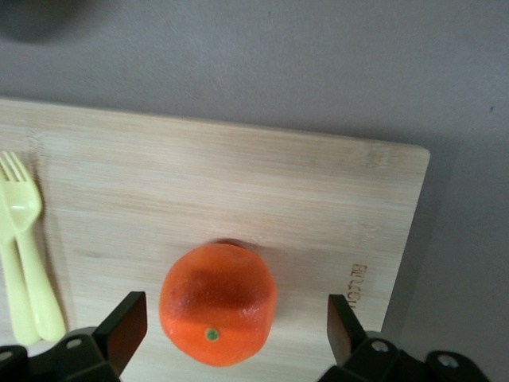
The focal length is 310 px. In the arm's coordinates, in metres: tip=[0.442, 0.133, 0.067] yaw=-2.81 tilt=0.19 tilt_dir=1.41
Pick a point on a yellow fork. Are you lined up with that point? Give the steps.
Yellow fork: at (24, 255)
Where the gripper would land: (240, 300)
Offset right in the image: about -0.168 m
Offset up in the image: about 0.005 m
Image right, in the arm's axes = (cos(yaw), sin(yaw)) = (cos(-2.81), sin(-2.81)) = (-0.946, -0.326)
Image up, in the arm's axes = (-sin(yaw), cos(yaw)) = (0.326, -0.946)
Move = offset right * image right + offset up * image up = -0.168 * (-0.946, -0.326) + 0.005 * (0.326, -0.946) = (0.161, 0.050) m
New position = tip + move = (0.442, 0.133) + (0.161, 0.050) = (0.603, 0.183) m
Distance to move = sqrt(0.161^2 + 0.050^2) = 0.169 m
Lined up (within 0.02 m)? 0.169 >= 0.02, so no
